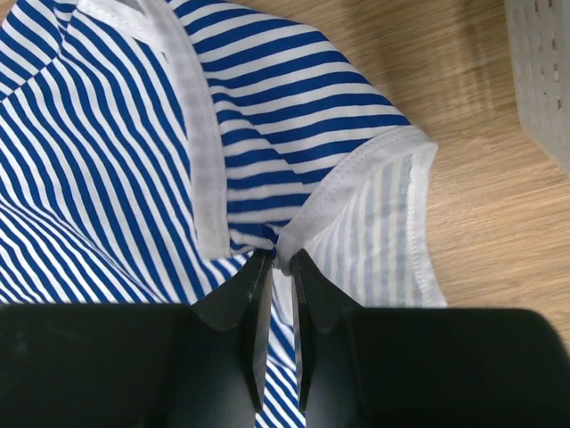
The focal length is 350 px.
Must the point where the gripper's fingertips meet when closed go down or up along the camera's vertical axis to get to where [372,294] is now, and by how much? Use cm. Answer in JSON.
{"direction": "down", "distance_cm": 2.4}

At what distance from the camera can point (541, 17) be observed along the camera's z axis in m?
0.126

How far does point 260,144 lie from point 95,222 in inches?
4.51

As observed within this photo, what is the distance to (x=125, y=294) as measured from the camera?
0.223 metres

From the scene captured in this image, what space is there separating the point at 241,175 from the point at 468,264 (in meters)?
0.148

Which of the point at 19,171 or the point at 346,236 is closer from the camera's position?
the point at 346,236

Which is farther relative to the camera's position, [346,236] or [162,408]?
[346,236]

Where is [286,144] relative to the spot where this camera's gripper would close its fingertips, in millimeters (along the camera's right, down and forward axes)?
(3, -52, 20)

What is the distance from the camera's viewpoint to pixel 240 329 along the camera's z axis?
0.208ft

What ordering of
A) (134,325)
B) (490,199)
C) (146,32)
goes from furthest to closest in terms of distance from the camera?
(490,199) → (146,32) → (134,325)

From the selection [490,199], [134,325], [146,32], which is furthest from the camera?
[490,199]

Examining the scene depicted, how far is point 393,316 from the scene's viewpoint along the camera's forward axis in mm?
34

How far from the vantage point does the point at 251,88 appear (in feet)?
0.557

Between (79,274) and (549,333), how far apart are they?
0.248 metres

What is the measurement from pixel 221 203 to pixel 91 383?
0.456 feet

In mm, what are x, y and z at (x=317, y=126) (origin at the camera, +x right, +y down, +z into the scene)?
(15, -41, 165)

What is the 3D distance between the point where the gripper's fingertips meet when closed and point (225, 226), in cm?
3.4

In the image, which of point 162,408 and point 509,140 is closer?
point 162,408

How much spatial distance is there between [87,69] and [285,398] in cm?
22.2

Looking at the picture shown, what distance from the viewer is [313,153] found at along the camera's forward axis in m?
0.165

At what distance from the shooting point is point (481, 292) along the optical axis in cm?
21.6

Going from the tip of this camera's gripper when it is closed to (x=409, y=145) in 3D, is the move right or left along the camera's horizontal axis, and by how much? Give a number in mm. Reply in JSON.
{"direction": "right", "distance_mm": 57}

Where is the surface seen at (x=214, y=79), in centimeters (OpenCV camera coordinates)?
(-3.5, -6.6, 17.1)

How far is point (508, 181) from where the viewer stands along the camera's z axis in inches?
7.57

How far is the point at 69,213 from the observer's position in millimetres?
205

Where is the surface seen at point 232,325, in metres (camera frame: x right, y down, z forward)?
(-0.010, 0.021, 0.067)

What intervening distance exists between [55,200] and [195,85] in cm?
11.1
